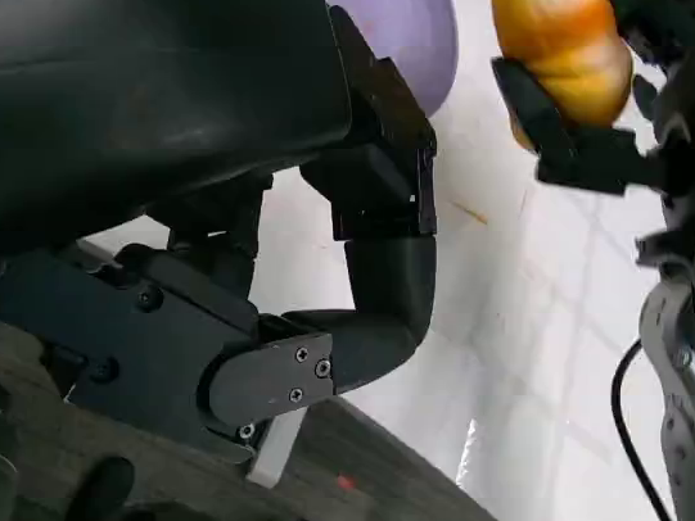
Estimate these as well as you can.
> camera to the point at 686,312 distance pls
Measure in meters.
about 0.180 m
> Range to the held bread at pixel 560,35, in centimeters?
about 18.1 cm
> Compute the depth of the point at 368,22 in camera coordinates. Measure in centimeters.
about 31.9 cm
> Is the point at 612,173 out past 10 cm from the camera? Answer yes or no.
yes
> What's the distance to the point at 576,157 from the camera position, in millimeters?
about 199 mm
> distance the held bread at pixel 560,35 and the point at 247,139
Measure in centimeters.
about 15.9 cm
